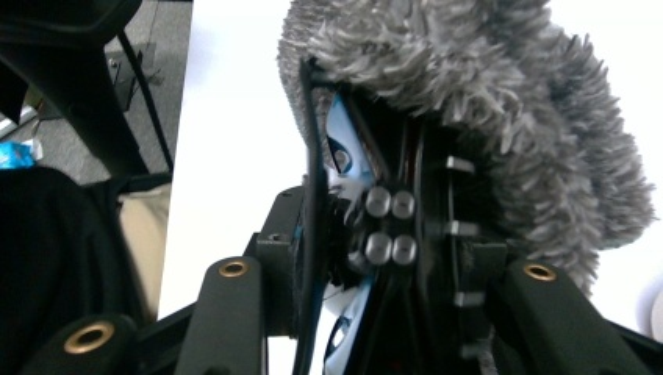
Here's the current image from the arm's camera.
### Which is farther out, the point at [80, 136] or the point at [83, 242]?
The point at [80, 136]

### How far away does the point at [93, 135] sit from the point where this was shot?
42 centimetres

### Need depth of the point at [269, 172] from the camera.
23 centimetres

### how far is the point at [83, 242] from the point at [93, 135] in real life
20 centimetres

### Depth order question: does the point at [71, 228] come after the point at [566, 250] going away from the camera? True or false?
True

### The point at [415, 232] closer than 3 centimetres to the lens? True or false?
False

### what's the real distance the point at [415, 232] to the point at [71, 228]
32 centimetres

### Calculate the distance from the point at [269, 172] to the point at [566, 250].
17 centimetres

